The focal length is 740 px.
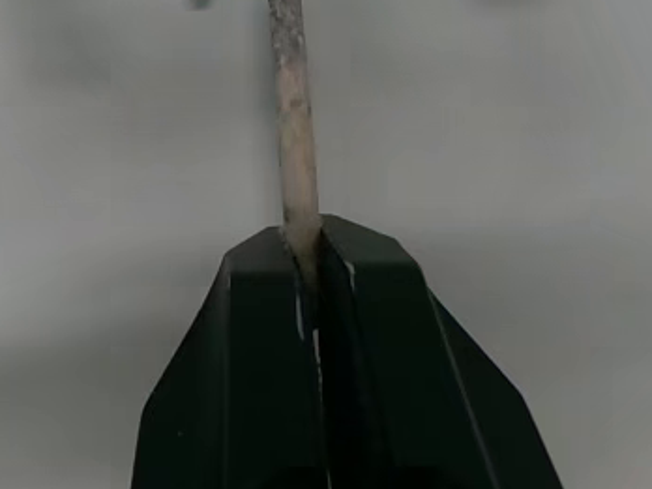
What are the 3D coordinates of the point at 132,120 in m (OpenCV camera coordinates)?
(-0.030, -0.019, 0.110)

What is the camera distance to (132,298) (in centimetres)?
10.6

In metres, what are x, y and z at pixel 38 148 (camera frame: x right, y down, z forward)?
(-0.044, -0.015, 0.107)

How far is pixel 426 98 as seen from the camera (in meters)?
0.120

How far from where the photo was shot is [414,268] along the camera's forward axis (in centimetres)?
7.9

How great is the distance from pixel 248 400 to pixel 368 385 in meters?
0.011

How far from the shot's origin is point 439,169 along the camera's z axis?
11.8 cm

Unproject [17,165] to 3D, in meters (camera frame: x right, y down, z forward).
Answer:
(-0.047, -0.012, 0.106)

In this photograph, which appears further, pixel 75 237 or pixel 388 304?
pixel 75 237

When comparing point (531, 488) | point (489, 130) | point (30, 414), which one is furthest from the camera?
point (489, 130)

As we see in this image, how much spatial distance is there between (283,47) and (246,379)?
6.2 cm

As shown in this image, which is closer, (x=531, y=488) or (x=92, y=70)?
(x=531, y=488)

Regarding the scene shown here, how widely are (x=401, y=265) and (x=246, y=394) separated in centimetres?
2.4

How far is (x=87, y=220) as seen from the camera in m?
0.107

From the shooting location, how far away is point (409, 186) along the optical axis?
11.6cm

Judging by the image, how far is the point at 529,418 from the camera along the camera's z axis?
0.229ft

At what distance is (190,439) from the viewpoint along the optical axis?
0.065 metres

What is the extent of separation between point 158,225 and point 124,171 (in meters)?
0.010

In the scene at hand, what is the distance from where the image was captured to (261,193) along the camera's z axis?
0.111 meters

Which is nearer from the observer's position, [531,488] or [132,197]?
[531,488]

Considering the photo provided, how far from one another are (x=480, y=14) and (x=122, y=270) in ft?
0.242

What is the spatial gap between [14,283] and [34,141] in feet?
0.072

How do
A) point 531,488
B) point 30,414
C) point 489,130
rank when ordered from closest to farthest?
point 531,488
point 30,414
point 489,130
